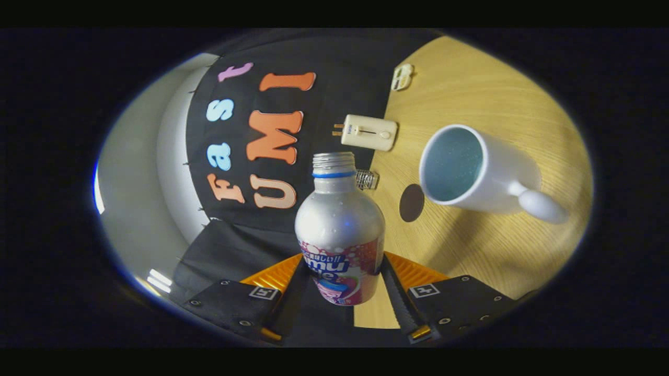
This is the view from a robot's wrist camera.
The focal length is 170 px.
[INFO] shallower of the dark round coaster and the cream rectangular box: the dark round coaster
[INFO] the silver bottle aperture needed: 6 cm
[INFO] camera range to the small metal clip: 64 cm
